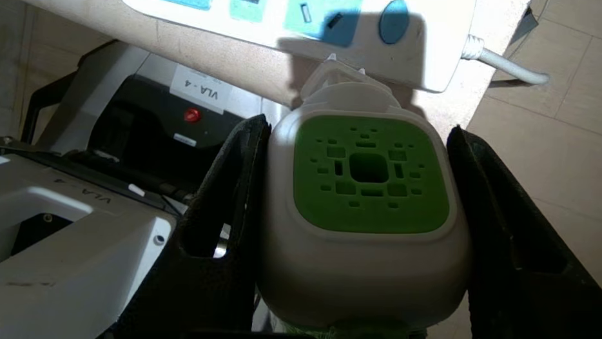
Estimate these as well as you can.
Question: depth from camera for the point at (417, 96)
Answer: Around 8.7 in.

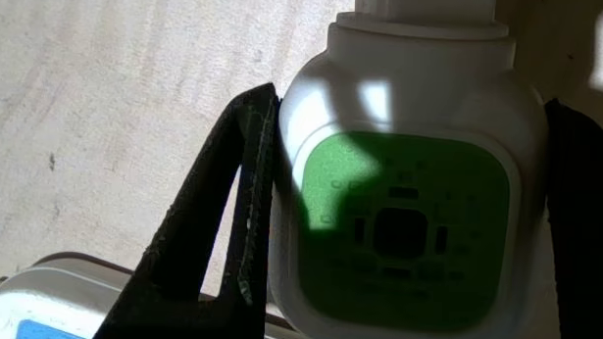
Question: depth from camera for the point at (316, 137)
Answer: Around 4.3 in.

